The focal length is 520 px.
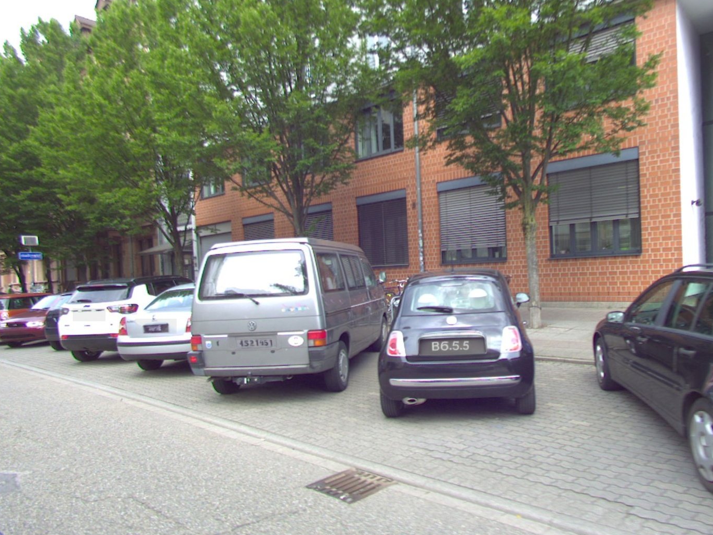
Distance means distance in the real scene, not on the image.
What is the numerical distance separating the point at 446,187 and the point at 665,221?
6.32 m

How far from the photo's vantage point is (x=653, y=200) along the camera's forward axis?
1167cm

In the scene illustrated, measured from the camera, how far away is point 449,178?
51.5 ft

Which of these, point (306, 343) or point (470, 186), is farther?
point (470, 186)

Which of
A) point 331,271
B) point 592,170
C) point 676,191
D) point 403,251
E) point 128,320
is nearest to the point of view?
point 331,271

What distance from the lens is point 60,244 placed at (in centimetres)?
2602

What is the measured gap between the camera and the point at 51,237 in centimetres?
2808

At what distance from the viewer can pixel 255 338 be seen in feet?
20.3

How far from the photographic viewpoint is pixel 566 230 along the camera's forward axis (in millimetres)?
13620

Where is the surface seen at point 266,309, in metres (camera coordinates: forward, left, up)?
(6.12, 1.03, -0.47)

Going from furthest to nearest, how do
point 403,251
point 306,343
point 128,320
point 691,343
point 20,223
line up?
point 20,223 → point 403,251 → point 128,320 → point 306,343 → point 691,343

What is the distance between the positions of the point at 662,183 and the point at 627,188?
81 centimetres

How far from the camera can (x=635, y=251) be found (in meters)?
12.1

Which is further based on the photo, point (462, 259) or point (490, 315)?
point (462, 259)

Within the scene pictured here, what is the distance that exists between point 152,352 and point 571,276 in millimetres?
10020

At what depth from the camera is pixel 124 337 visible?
334 inches

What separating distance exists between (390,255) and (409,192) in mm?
2122

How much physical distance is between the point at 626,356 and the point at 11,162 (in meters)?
26.0

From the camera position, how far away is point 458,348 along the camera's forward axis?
196 inches

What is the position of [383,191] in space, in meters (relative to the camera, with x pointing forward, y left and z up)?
(17.71, -0.93, 2.52)

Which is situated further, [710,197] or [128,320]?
[710,197]

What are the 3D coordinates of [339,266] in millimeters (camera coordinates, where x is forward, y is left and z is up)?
(7208, 219, 4)

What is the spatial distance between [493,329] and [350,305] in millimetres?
2692
